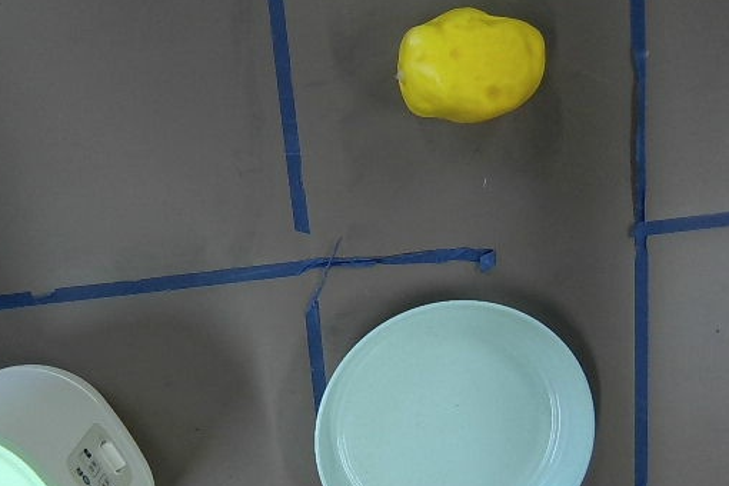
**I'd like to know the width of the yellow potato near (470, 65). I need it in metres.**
approx. 0.090 metres

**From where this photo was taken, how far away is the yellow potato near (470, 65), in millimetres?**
approx. 387 millimetres

